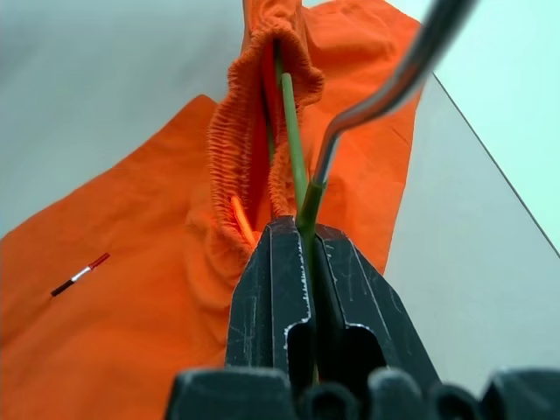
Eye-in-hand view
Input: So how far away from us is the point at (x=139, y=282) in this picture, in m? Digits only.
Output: 0.203
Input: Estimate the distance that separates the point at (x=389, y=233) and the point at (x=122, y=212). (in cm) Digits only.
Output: 17.7
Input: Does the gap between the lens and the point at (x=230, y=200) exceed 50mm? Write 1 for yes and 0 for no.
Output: 1
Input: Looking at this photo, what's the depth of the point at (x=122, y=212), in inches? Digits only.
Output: 9.0
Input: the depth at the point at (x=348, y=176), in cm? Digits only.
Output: 23.7
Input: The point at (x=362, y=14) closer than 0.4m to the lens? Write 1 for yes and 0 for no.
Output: 1
